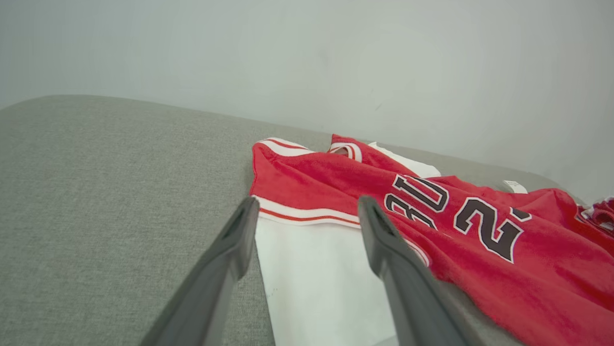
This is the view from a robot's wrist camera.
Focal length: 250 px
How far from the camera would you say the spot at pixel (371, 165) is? 10.2 inches
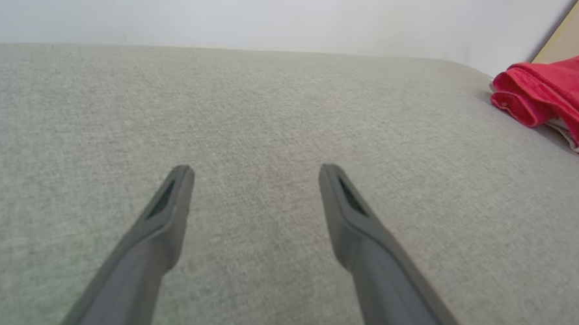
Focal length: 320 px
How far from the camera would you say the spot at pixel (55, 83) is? 6.4 inches
